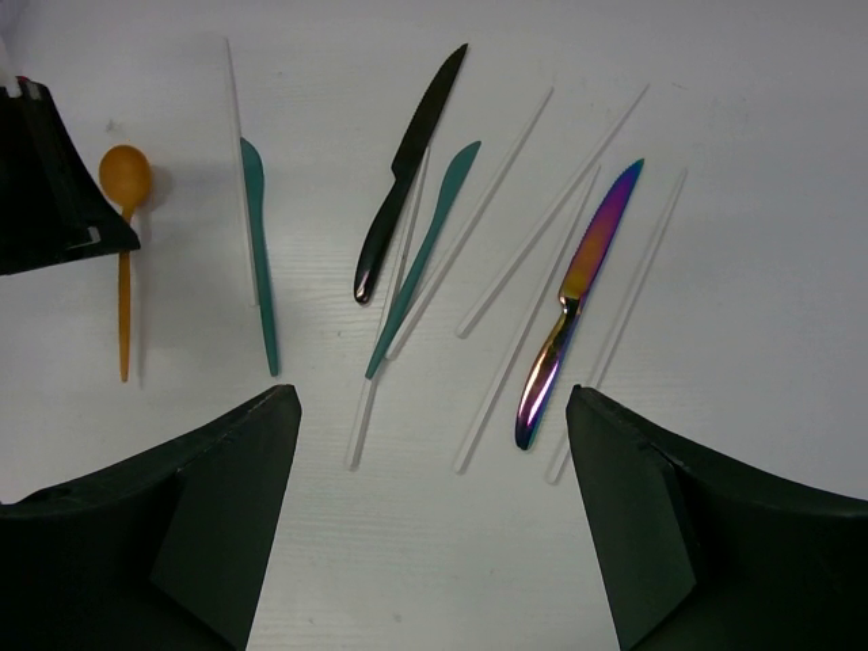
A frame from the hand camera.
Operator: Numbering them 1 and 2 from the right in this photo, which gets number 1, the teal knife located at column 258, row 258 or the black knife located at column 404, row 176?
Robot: the black knife
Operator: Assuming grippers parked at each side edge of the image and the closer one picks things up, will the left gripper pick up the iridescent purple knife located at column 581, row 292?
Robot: no
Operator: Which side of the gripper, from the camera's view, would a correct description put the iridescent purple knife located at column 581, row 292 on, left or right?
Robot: right
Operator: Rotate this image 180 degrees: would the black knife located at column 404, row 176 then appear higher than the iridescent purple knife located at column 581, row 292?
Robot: no
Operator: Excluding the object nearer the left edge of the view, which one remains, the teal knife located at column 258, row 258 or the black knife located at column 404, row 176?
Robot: the black knife
